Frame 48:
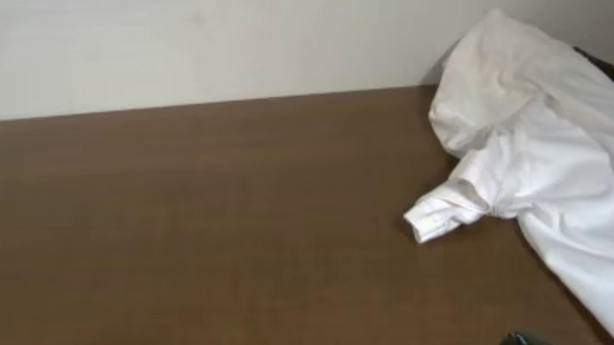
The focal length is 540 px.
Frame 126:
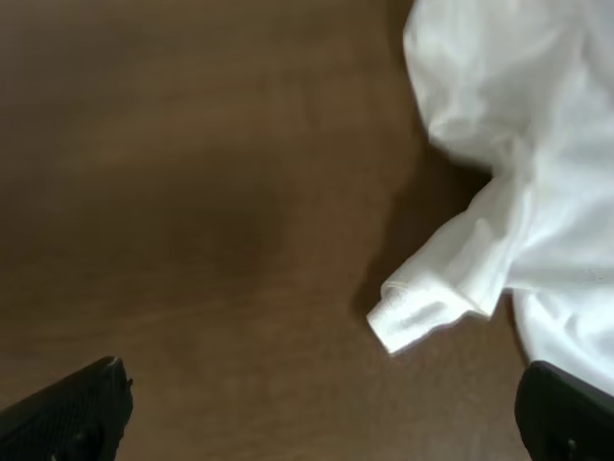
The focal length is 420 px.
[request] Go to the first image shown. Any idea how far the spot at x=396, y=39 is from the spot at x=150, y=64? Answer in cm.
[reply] 27.5 centimetres
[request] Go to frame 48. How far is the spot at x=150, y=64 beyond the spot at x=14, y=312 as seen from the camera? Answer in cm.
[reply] 25.6 centimetres
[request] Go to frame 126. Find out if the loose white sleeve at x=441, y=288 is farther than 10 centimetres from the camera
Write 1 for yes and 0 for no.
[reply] 1
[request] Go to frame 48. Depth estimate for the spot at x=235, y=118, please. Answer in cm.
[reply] 58.7 centimetres
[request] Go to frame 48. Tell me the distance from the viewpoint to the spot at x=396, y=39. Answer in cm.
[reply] 60.6 centimetres
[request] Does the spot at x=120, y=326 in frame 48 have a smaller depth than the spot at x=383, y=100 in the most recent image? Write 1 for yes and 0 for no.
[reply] 0
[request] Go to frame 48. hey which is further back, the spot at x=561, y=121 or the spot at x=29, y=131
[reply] the spot at x=29, y=131
